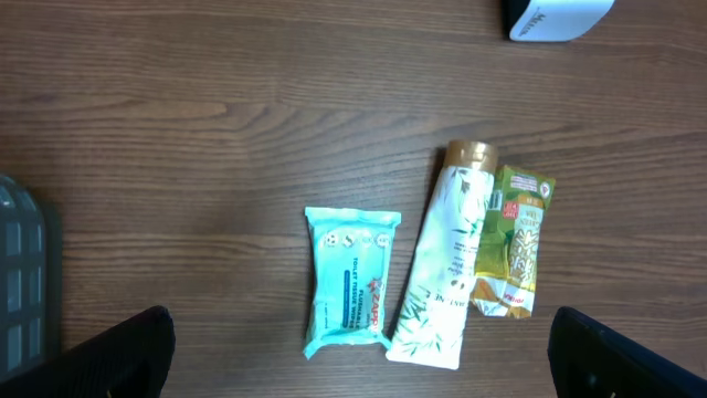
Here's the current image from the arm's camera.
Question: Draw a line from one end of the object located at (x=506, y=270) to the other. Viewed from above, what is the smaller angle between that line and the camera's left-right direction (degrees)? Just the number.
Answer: 78

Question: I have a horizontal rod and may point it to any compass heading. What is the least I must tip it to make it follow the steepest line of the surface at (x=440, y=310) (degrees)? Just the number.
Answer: 15

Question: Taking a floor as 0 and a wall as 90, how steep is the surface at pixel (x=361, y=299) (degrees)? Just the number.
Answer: 27

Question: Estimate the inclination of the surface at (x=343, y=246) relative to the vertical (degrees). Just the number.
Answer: 88

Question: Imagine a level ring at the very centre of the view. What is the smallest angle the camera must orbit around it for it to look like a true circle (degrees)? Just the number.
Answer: 10

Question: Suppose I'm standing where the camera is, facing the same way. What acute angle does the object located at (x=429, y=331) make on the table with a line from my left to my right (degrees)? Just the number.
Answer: 82

